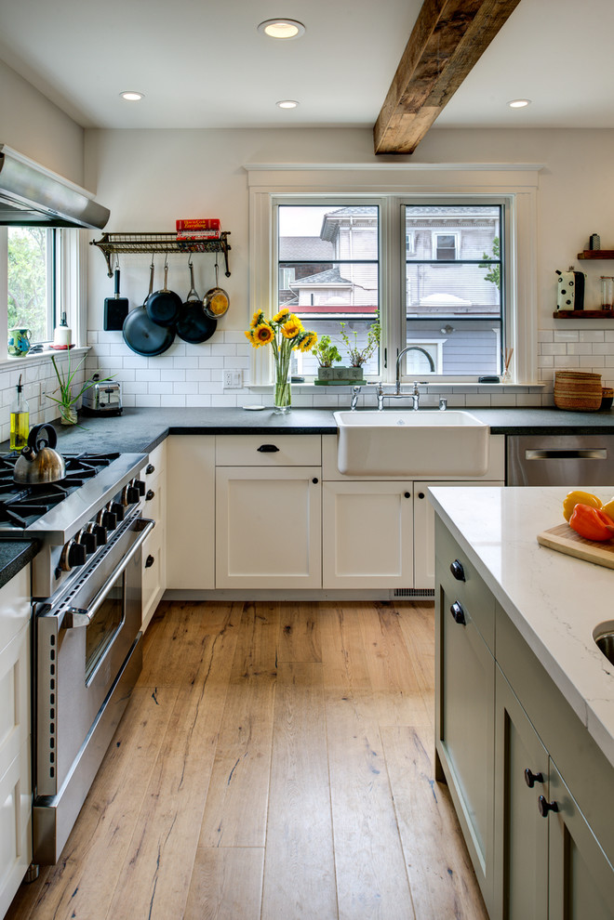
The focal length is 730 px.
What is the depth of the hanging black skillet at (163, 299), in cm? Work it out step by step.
Edge pixels: (166, 255), (164, 327)
True size ≈ 40.2 cm
Apparent size = sqrt((166 - 164)^2 + (327 - 255)^2) = 72 px
Distance from the camera = focal length * true size / apparent size = 730 * 40.2 / 72 = 407.6 cm
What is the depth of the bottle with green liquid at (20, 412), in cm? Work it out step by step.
Edge pixels: (20, 373), (19, 451)
True size ≈ 29.5 cm
Apparent size = sqrt((20 - 19)^2 + (451 - 373)^2) = 78 px
Distance from the camera = focal length * true size / apparent size = 730 * 29.5 / 78 = 276.1 cm
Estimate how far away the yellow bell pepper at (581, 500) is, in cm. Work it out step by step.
Edge pixels: (563, 515), (600, 500)
True size ≈ 9.2 cm
Apparent size = sqrt((600 - 563)^2 + (515 - 500)^2) = 40 px
Distance from the camera = focal length * true size / apparent size = 730 * 9.2 / 40 = 167.9 cm
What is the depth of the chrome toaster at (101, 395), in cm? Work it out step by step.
Edge pixels: (95, 374), (95, 415)
True size ≈ 21.4 cm
Apparent size = 415 - 374 = 41 px
Distance from the camera = focal length * true size / apparent size = 730 * 21.4 / 41 = 381.0 cm
